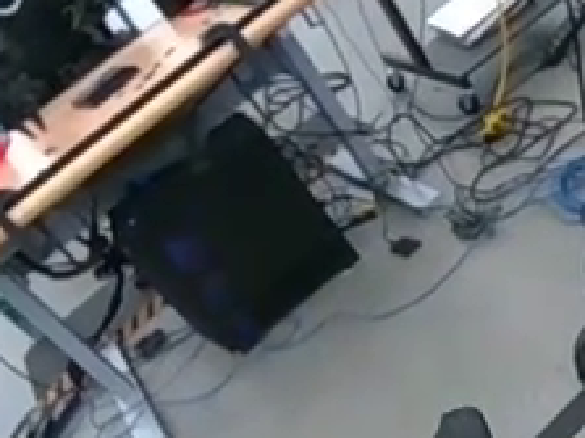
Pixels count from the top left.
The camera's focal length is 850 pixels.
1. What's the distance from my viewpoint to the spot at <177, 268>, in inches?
93.8 in.
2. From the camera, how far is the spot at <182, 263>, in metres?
2.386 m.
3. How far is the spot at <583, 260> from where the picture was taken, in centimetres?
191.4 cm.
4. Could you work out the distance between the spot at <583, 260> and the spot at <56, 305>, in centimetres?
196.9 cm.
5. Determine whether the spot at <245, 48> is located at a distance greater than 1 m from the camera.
Yes.
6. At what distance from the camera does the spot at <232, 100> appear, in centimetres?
238.2 cm.
